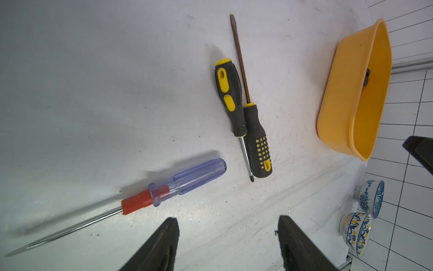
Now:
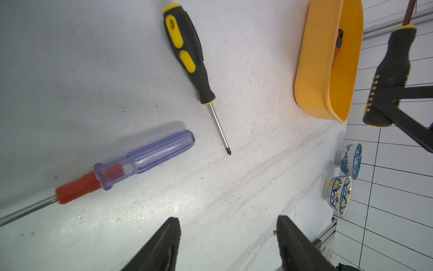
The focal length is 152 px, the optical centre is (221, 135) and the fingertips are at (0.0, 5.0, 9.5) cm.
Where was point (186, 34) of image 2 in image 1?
[232, 83]
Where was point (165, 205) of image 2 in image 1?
[193, 223]
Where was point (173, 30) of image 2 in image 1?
[222, 79]
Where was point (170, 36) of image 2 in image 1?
[219, 83]
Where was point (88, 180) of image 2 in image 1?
[144, 196]
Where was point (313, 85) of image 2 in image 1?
[337, 121]
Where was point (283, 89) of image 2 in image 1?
[307, 122]
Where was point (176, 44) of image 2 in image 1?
[223, 89]
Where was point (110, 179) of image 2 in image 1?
[160, 197]
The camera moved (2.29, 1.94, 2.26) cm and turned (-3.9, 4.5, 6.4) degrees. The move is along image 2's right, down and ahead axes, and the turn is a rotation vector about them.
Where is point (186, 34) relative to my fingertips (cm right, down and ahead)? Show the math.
Same point in image 1: (232, 83)
Lens distortion: small
Corrected for the turn = (232, 83) rotated by (3.9, -4.5, -6.4) degrees = (214, 71)
Parallax in y = 71 − 34 = 37 px
Pixels from centre = 71 − 135 = -64 px
Depth = (focal length × move down − pixels from centre × move ahead) ÷ parallax = (152 × 1.94 − (-64) × 2.26) ÷ 37 = (294.88 − (-144.64)) ÷ 37 = 439.52 ÷ 37 = 11.9 cm
Right of the camera ≈ -2.8 cm
Down from the camera ≈ -7.4 cm
Offset = (right, down, depth) − fingertips = (-2.8, -7.4, 11.9) − (0.0, 5.0, 9.5) = (-2.8, -12.4, 2.4) cm
Between the fingers? no
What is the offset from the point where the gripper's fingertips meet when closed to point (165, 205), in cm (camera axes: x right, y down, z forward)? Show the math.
Same point in image 1: (193, 223)
Lens distortion: small
Corrected for the turn = (193, 223) rotated by (3.9, -4.5, -6.4) degrees = (191, 214)
Parallax in x = 191 − 165 = 26 px
Pixels from centre = 191 − 221 = -30 px
Depth = (focal length × move right − pixels from centre × move ahead) ÷ parallax = (152 × 2.29 − (-30) × 2.26) ÷ 26 = (348.08 − (-67.8)) ÷ 26 = 415.88 ÷ 26 = 16.0 cm
Right of the camera ≈ -6.0 cm
Down from the camera ≈ 7.0 cm
Offset = (right, down, depth) − fingertips = (-6.0, 7.0, 16.0) − (0.0, 5.0, 9.5) = (-6.0, 2.0, 6.5) cm
Between the fingers? no
